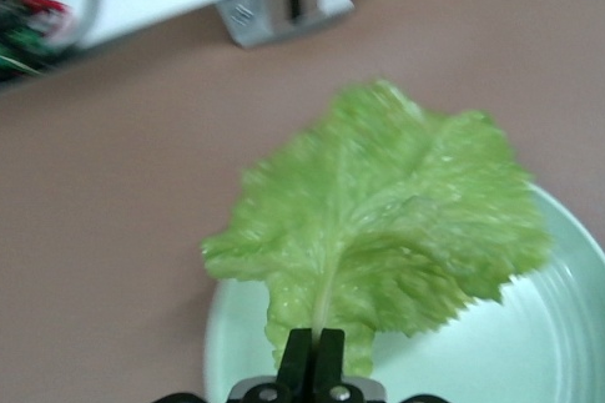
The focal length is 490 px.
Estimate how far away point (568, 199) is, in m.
0.275
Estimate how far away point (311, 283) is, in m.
0.167
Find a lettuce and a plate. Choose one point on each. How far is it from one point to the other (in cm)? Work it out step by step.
Lettuce: at (393, 216), depth ≈ 17.4 cm
Plate: at (548, 363), depth ≈ 23.3 cm
Difference across the image ≈ 11.0 cm
Depth difference = 23.3 - 17.4 = 5.9 cm
Straight-line distance = √(difference across the image² + depth difference²) = √(11.0² + 5.9²) = 12.5 cm
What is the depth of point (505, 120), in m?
0.292
